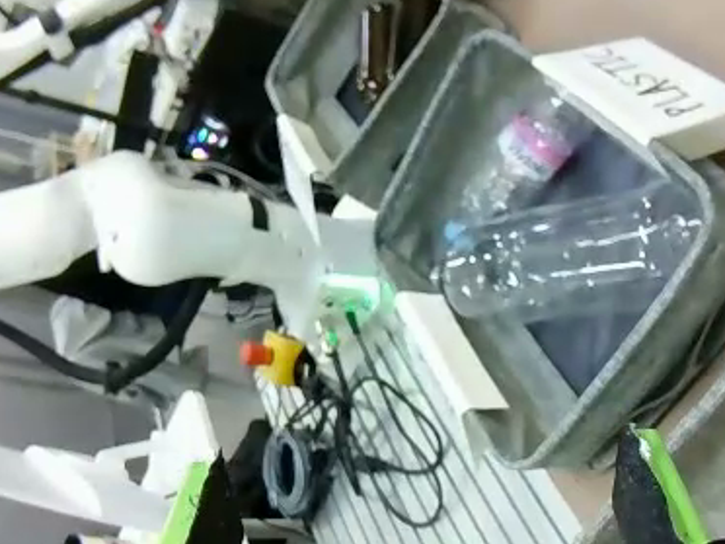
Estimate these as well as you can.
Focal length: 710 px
**Is the spot at pixel 550,307 less than 0.3 meters away from where the picture was taken? Reply YES or NO.**
NO

**What's the straight distance from the spot at pixel 577,377 over to the spot at pixel 550,307? Measure in m. Just the number.**
0.064

**How far away from the viewer does the spot at pixel 577,377 sit? Measure in m. Just the number.**
0.513

**What's the camera's distance to the spot at pixel 232,275? Measure in m. Just the number.**
0.887

**please estimate depth for the spot at pixel 531,195
Measure in m. Just the number.**
0.581

